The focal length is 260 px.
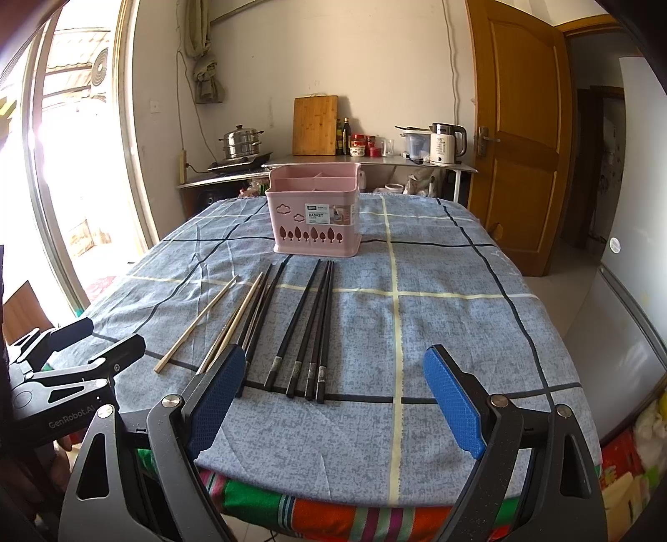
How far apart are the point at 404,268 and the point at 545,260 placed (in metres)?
1.838

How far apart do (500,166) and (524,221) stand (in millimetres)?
425

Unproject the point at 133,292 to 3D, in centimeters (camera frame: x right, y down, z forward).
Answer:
(-35.6, 2.1, 36.1)

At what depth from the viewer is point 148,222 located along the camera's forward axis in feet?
4.235

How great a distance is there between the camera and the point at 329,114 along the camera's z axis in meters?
1.456

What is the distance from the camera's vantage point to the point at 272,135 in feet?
5.354

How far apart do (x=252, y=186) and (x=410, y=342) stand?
149.8cm

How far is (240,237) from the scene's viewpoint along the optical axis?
508 millimetres

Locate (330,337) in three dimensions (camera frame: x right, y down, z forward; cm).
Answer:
(-0.1, 6.1, 27.2)

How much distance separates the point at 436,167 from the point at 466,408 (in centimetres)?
135.9

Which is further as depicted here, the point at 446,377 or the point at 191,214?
the point at 191,214

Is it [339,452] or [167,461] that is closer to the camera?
[167,461]

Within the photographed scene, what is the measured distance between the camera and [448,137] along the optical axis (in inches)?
42.89

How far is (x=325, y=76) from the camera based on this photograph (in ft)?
4.428

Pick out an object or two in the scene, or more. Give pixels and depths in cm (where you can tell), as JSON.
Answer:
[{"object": "blue checked cloth", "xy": [458, 333], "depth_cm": 25.7}, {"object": "pink divided utensil basket", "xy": [315, 216], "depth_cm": 39.4}, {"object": "counter", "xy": [367, 161]}, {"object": "wooden door", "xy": [516, 124], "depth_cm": 100.3}]

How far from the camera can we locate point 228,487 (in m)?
0.134

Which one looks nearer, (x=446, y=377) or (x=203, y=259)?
(x=446, y=377)

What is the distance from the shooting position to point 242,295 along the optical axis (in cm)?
34.0
